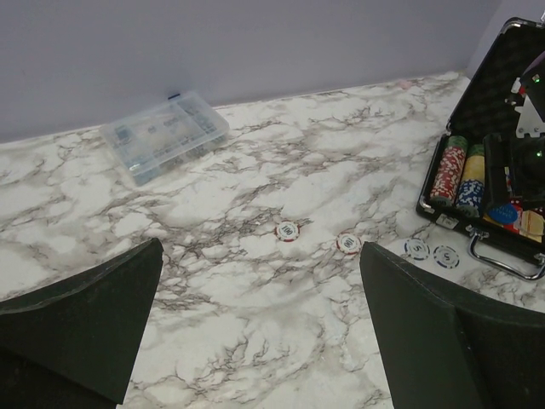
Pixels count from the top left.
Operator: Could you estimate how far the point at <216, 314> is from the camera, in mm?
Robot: The depth is 454 millimetres.
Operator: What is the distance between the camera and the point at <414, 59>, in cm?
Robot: Estimated at 79.4 centimetres.
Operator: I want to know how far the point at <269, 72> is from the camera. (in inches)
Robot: Close to 27.4 inches.
